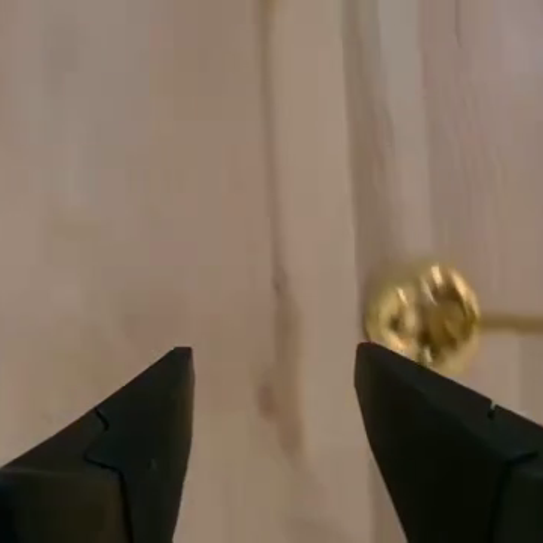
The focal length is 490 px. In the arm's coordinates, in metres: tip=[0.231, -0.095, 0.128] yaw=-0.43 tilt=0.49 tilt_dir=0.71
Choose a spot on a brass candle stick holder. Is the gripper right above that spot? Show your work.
Brass candle stick holder: pixel (421, 314)
Going straight down, the gripper lands at: (188, 340)
Gap right in the picture ≈ 0.126 m
Gap up in the picture ≈ 0.011 m
Picture right, in the arm's axes = (cos(yaw), sin(yaw)) = (cos(-0.43), sin(-0.43)) = (0.909, -0.417)
Picture up, in the arm's axes = (-sin(yaw), cos(yaw)) = (0.417, 0.909)
Move = gap right × picture right + gap up × picture up = 0.126 × (0.909, -0.417) + 0.011 × (0.417, 0.909) = (0.119, -0.043) m
Goal = tip + move = (0.231, -0.095) + (0.119, -0.043) = (0.350, -0.138) m
Distance to move = √(0.119² + (-0.043)²) = 0.127 m
Lined up (within 0.02 m)? 0.127 ≥ 0.02, so no
